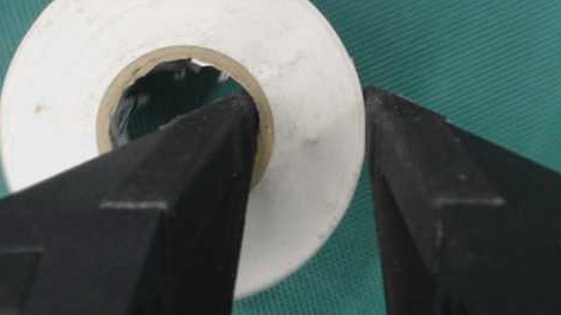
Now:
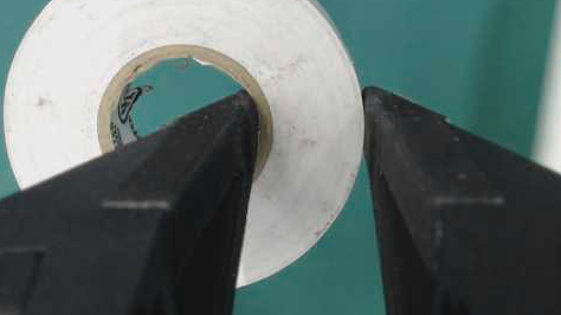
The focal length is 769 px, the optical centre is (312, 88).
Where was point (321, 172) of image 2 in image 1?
moved
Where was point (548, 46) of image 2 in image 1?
out of view
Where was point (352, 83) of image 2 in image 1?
moved
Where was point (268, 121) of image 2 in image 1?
moved
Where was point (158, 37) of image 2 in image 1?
moved
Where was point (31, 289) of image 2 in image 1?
on the gripper
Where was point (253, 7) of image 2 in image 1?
moved
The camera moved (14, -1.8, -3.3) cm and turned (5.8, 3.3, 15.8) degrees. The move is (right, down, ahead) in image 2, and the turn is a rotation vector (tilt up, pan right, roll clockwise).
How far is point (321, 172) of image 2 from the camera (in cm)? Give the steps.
Same point in image 1: it moved, so can't triangulate
Estimated depth: about 15.9 cm
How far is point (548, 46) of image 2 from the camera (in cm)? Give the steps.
Same point in image 1: out of view, so can't triangulate
Estimated depth: about 27.8 cm
